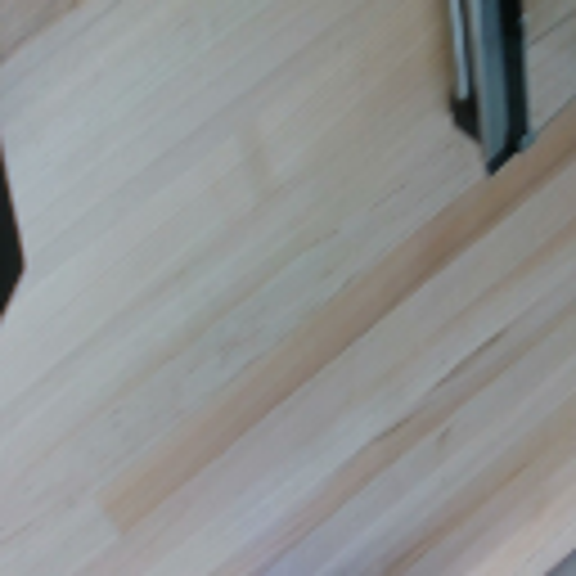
Operator: Can you tell how far the dark bar near column 488, row 83 is from the camera? Answer in centimeters.
Robot: The dark bar near column 488, row 83 lies at roughly 29.5 cm from the camera.
Operator: Which object, the spot at pixel column 443, row 294 or the spot at pixel column 209, row 195, has more distance to the camera?
Robot: Of the spot at pixel column 443, row 294 and the spot at pixel column 209, row 195, the more remote from the camera is the spot at pixel column 443, row 294.
Operator: Could you estimate how far the spot at pixel column 245, row 443 is from the camera? Answer in centimeters.
Robot: The scene depth at the spot at pixel column 245, row 443 is 37.7 cm.
Operator: The spot at pixel column 479, row 105 is how far from the camera? Answer in centimeters.
Robot: The spot at pixel column 479, row 105 lies at roughly 30.2 cm from the camera.
